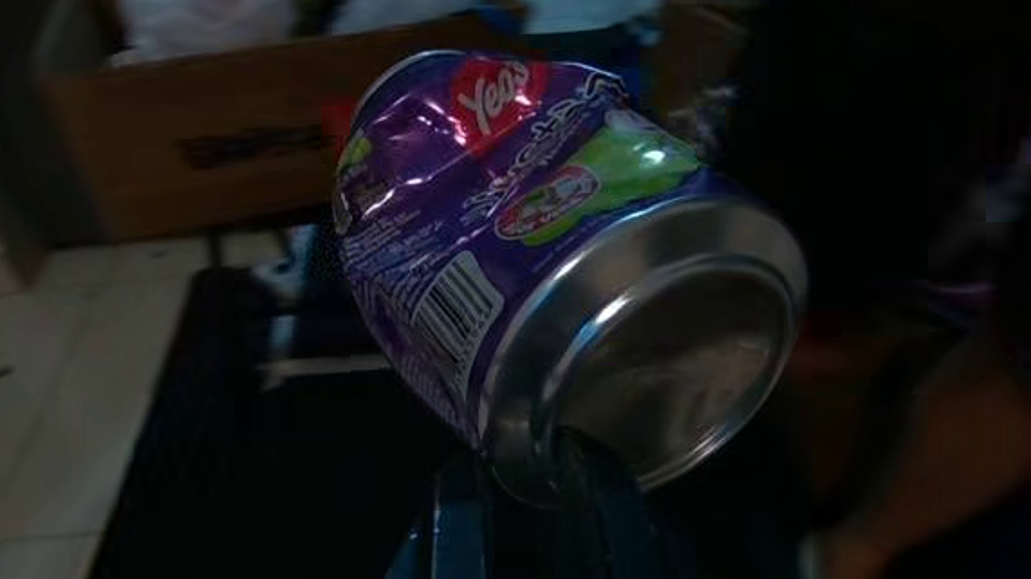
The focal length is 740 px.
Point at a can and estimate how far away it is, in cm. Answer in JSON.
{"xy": [557, 271], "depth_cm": 10.0}
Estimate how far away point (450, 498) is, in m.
0.086
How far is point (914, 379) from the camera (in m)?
0.766
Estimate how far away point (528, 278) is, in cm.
10.3
